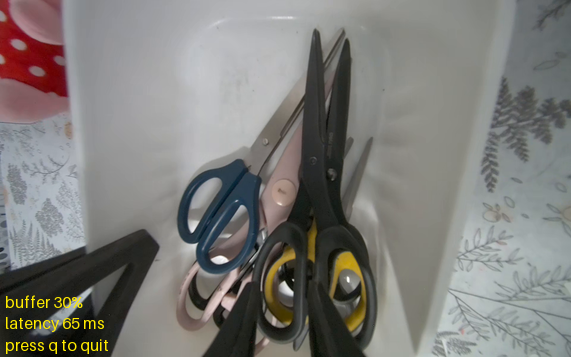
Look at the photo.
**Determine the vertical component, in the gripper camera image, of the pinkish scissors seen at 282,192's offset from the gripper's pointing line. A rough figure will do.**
Offset is 1 inch up.

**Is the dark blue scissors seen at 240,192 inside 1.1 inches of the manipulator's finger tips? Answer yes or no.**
no

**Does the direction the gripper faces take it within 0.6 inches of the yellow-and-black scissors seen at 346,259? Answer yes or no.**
no

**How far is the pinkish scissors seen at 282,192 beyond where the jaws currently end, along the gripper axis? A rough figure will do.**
2 inches in the pointing direction.

